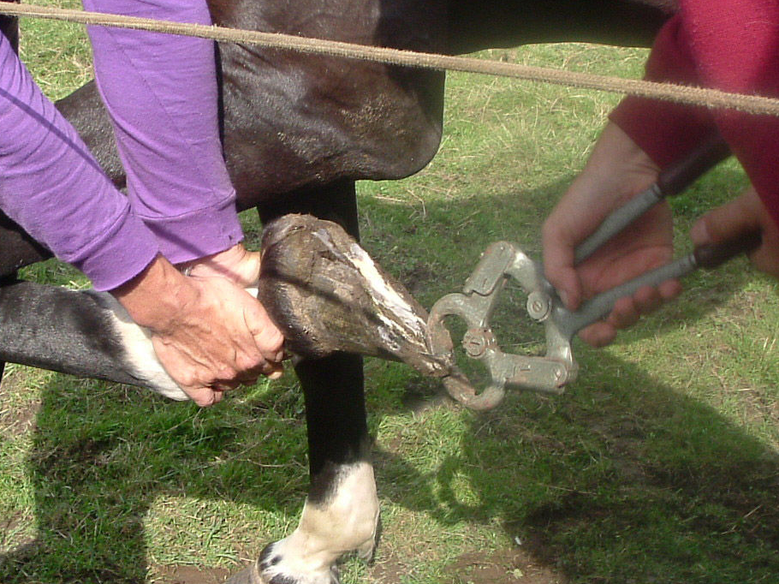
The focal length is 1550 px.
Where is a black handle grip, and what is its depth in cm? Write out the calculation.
Pixel: (692, 167)
Opposite edges: (660, 189), (726, 144)
Apparent span = √((726 - 660)² + (189 - 144)²) = 80 px
Physical span ≈ 7.0 cm
Distance = focal length · physical span / apparent span = 1550 · 7.0 / 80 = 135.6 cm
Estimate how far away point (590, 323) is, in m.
1.427
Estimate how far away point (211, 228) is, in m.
1.359
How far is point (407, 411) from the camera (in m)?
2.021
